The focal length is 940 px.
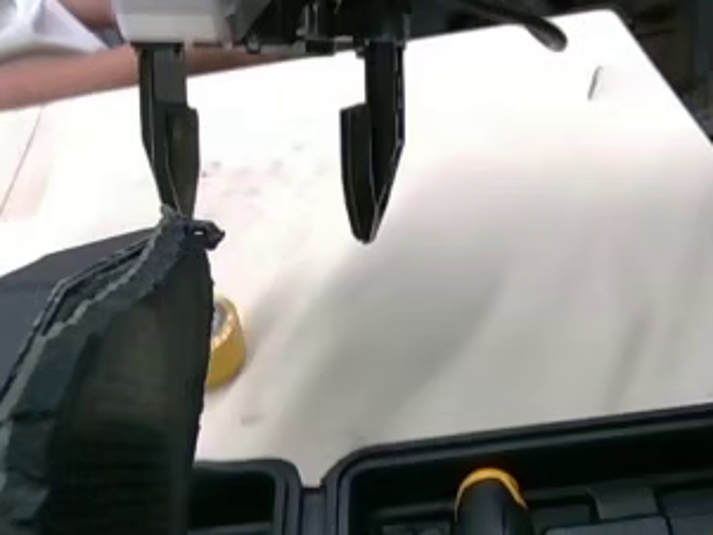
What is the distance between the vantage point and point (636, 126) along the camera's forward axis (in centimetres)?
55.8

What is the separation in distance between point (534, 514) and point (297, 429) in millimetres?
107

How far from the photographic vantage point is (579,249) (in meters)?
0.46

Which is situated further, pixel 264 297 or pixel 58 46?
pixel 58 46

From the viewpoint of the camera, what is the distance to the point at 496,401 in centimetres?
36.4

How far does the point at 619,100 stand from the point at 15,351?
568mm

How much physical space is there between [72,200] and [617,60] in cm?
37.3

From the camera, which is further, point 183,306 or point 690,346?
point 690,346

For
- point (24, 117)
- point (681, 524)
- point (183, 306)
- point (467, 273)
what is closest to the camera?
point (183, 306)

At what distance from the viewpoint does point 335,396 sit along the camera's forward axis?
1.266 ft

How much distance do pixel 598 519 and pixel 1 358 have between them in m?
0.26

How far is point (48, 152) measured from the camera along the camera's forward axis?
2.269 feet

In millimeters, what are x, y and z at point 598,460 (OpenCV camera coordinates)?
(82, 66, 309)

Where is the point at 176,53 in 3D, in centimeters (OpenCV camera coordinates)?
(-6.0, -7.3, 33.1)

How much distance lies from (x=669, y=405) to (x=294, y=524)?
148 mm

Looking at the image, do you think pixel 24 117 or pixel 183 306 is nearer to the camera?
pixel 183 306

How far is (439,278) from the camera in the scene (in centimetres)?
45.3

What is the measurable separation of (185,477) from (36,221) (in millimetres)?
514

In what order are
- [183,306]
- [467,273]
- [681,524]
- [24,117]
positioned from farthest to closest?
[24,117]
[467,273]
[681,524]
[183,306]

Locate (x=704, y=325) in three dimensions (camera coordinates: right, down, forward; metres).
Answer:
(0.150, 0.024, 0.387)

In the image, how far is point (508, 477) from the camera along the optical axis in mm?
305

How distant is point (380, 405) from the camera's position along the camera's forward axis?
37.4cm

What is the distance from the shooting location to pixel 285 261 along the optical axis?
0.49m
